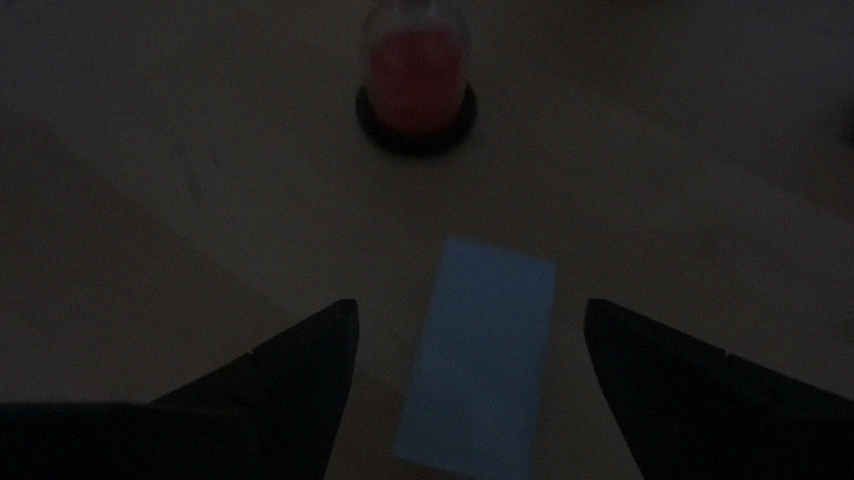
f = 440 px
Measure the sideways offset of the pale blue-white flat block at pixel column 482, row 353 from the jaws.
right 4 mm

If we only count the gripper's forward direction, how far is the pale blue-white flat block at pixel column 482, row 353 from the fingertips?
6 mm

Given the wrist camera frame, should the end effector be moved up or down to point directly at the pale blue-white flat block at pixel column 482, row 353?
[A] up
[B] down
B

